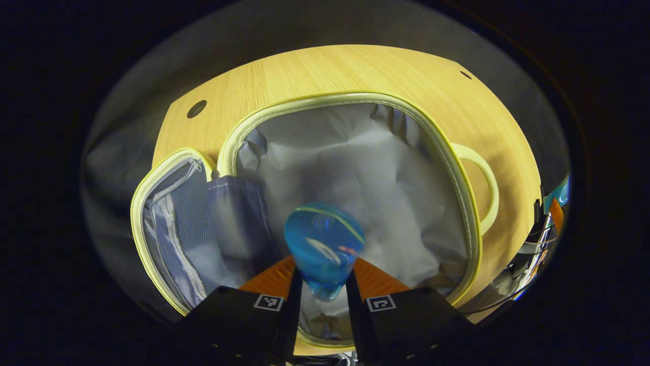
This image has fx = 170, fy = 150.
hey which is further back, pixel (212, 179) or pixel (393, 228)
Pixel (393, 228)
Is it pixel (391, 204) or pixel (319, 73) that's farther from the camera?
Pixel (319, 73)
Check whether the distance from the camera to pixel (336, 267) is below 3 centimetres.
Nope
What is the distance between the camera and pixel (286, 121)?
18.7 centimetres
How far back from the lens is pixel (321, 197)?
20.8 centimetres
